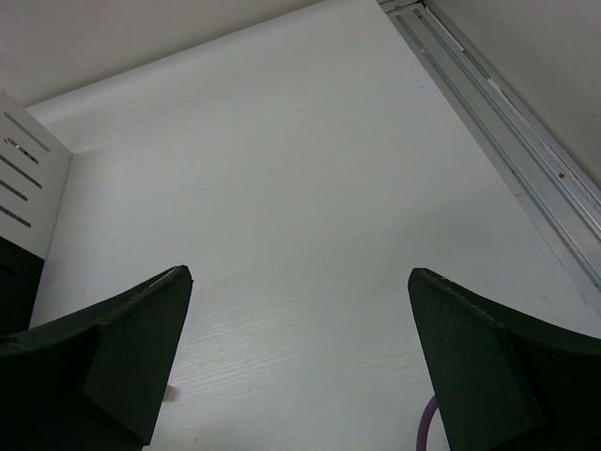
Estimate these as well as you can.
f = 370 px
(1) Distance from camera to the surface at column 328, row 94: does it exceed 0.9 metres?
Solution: no
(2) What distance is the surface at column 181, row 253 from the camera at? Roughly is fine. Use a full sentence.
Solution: Relative to the camera, the surface at column 181, row 253 sits at a depth of 0.43 metres.
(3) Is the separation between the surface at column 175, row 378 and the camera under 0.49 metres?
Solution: yes
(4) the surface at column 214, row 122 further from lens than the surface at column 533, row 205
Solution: yes
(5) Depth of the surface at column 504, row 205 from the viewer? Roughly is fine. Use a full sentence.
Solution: From where the picture was taken, the surface at column 504, row 205 is about 0.38 metres away.
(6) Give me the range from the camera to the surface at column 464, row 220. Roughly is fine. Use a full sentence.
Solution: In this image, the depth of the surface at column 464, row 220 is roughly 0.38 metres.
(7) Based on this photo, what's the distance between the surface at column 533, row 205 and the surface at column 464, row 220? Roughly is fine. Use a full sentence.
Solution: The surface at column 464, row 220 lies at a distance from the surface at column 533, row 205 of about 0.08 metres.
